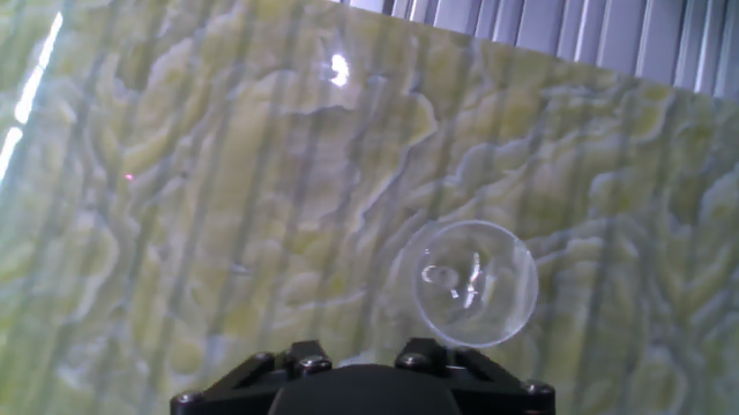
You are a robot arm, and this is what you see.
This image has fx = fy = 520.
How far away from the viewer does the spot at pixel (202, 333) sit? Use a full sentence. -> The distance between the lens and the spot at pixel (202, 333) is 44.2cm.
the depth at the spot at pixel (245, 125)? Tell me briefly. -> The depth at the spot at pixel (245, 125) is 46.2cm.
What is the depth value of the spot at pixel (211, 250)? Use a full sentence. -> From the viewpoint of this photo, the spot at pixel (211, 250) is 44.9cm away.
